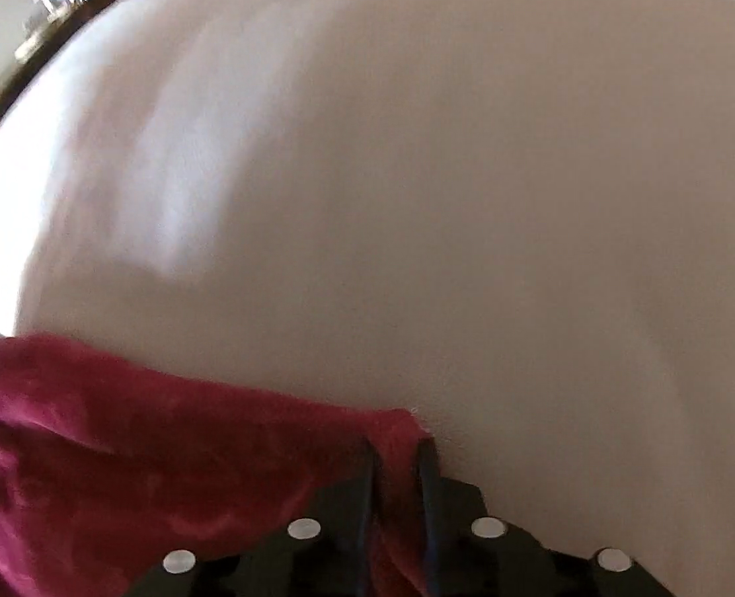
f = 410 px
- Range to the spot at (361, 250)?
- 16.5 cm, roughly.
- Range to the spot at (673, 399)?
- 11.6 cm, roughly.
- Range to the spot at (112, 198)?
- 22.4 cm, roughly.
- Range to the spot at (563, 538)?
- 11.6 cm, roughly.
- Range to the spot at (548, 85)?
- 15.8 cm, roughly.
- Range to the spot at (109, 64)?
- 27.4 cm, roughly.
